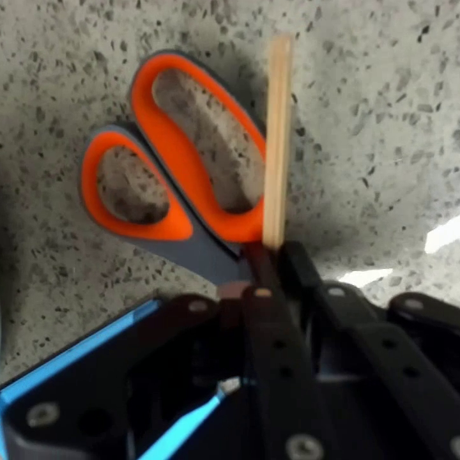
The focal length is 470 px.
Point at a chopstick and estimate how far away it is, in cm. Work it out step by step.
Position in the image: (277, 141)
Endpoints: (274, 248), (281, 34)
Apparent size = √((281 - 274)² + (248 - 34)²) = 214 px
True size ≈ 6.9 cm
Depth = focal length · true size / apparent size = 470 · 6.9 / 214 = 15.2 cm
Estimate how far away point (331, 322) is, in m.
0.119
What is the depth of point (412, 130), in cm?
16.3
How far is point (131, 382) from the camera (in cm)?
9.6
